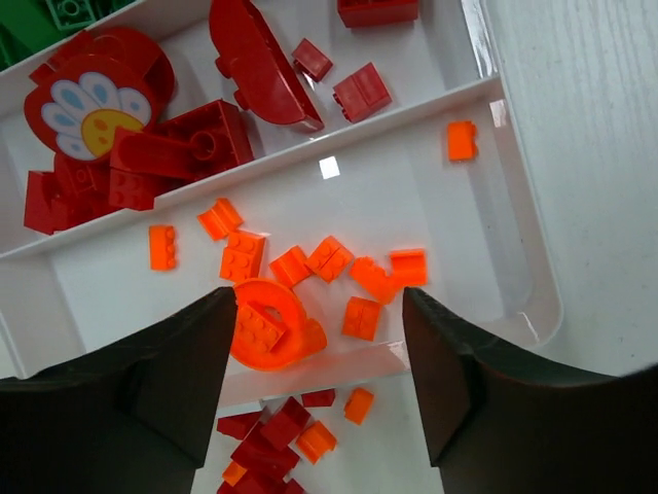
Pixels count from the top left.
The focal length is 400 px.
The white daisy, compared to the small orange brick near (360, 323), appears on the left side in the image.
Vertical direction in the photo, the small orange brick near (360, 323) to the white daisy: up.
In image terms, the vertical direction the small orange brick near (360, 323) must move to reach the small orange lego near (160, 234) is up.
